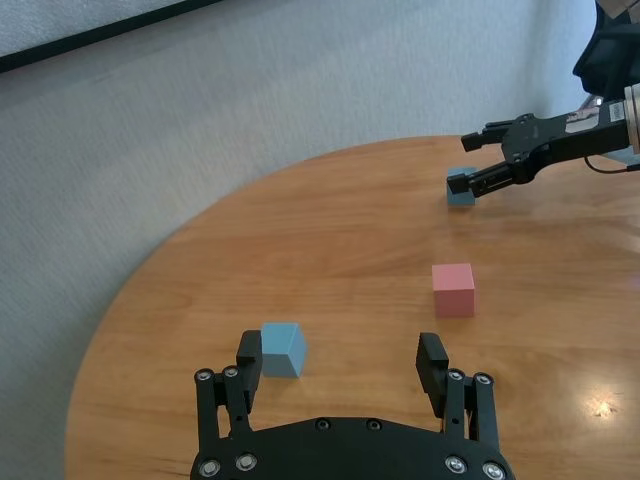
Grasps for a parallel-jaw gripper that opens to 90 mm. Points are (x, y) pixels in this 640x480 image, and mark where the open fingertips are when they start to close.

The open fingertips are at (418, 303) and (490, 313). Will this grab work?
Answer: Yes

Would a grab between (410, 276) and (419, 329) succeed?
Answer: No

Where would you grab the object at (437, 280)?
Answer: [[420, 297], [487, 296]]

